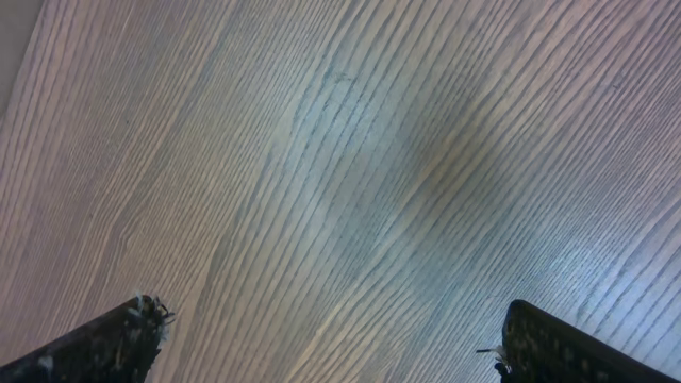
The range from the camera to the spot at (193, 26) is 298 mm.
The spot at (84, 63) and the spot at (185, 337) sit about 280 mm from each other.
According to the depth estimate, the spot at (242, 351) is 334 mm from the camera.
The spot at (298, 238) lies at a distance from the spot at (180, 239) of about 117 mm.
